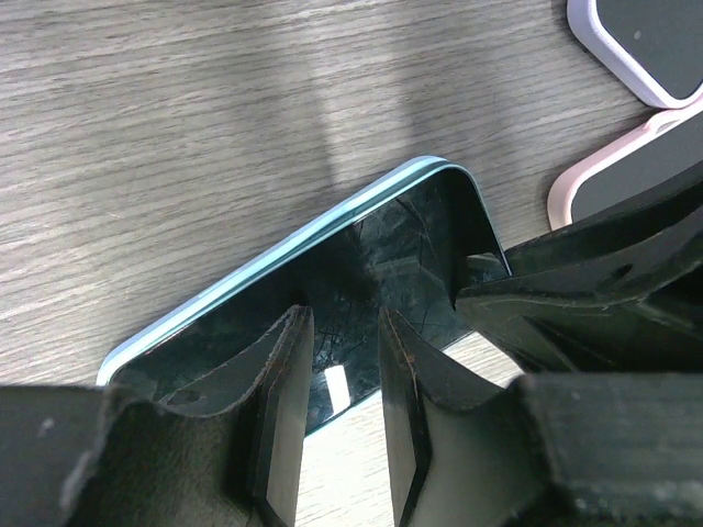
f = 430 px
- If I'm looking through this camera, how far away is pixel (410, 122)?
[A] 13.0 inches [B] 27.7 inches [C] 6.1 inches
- C
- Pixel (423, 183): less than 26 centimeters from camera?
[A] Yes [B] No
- A
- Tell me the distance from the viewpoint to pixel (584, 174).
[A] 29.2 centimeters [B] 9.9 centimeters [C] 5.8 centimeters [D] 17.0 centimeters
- D
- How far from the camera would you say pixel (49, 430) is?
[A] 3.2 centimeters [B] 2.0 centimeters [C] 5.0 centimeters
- A
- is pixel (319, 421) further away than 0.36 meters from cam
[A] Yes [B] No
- B
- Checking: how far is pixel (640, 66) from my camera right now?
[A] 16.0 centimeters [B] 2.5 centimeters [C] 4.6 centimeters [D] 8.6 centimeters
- A
